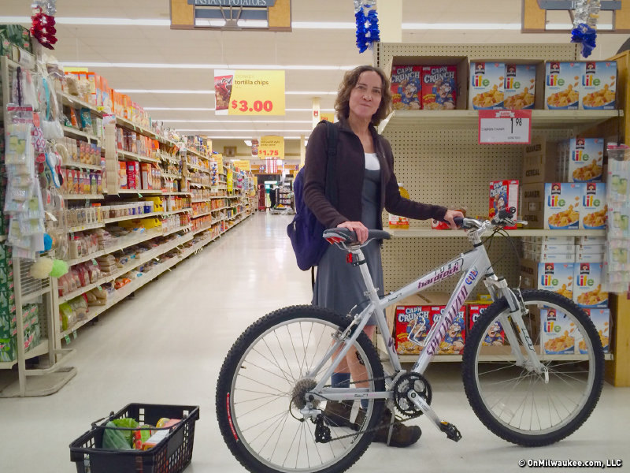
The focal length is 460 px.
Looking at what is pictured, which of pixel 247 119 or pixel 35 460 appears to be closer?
pixel 35 460

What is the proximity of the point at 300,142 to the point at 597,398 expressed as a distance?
2228 centimetres

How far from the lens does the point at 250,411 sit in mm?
2396

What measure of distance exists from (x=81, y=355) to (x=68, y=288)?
51cm

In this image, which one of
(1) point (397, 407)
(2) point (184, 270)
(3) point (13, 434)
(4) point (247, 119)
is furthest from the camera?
(4) point (247, 119)

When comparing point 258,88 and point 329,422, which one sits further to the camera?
point 258,88

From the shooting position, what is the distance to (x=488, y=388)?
2625 mm

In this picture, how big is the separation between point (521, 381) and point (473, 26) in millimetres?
6848

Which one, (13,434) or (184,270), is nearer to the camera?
(13,434)

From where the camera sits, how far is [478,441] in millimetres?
2100

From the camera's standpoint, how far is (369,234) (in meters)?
1.76

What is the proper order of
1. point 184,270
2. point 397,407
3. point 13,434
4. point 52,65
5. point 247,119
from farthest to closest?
point 247,119
point 184,270
point 52,65
point 13,434
point 397,407

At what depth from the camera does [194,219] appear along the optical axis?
31.3ft

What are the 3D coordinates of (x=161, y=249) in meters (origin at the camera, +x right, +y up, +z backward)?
(-2.14, -0.18, -6.43)

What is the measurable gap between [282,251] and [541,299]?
24.1 feet

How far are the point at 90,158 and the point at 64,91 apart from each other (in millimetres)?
606

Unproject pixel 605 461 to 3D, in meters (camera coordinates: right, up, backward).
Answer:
(1.21, -0.93, -1.92)

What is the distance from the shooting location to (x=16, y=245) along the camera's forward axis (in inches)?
102

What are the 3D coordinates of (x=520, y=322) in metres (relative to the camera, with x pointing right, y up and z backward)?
(0.87, -0.36, -1.97)

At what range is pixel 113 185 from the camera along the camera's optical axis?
4438mm

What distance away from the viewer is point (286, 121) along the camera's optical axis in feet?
57.5

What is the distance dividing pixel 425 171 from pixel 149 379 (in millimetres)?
2261

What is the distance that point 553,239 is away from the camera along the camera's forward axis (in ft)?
8.97
